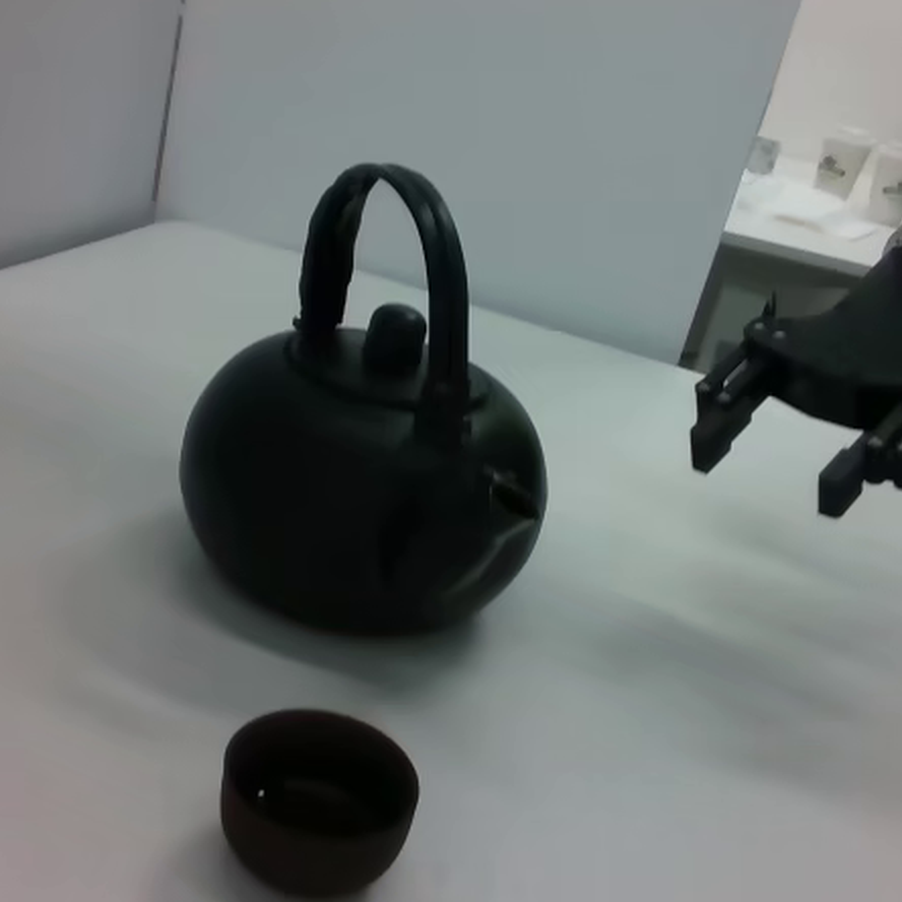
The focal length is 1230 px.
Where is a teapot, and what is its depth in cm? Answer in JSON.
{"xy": [364, 478], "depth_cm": 39.6}
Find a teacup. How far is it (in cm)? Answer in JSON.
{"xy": [317, 797], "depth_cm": 35.1}
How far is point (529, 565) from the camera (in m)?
0.519
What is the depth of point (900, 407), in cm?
41.9
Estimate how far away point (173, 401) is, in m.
0.598
